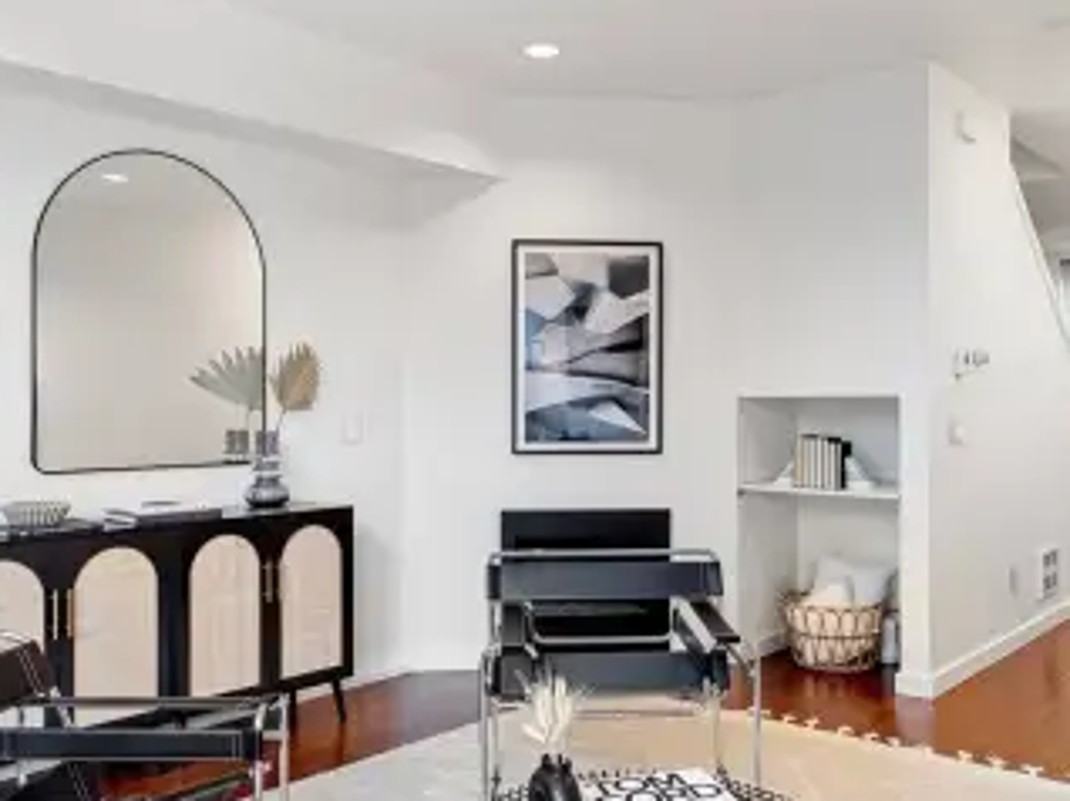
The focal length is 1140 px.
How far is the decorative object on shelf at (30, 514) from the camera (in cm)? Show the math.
Opposite edges: (1, 515), (69, 514)
Real size ≈ 22.2 cm
Size in pixels = √((69 - 1)² + (515 - 514)²) = 68 px
Depth = focal length × real size / size in pixels = 1140 × 22.2 / 68 = 372.2 cm
